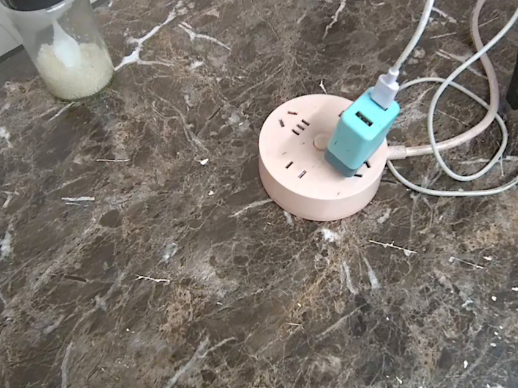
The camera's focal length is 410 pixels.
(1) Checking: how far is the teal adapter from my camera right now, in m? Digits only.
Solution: 0.27
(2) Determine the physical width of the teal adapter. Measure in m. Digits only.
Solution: 0.03
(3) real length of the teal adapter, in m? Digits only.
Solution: 0.05
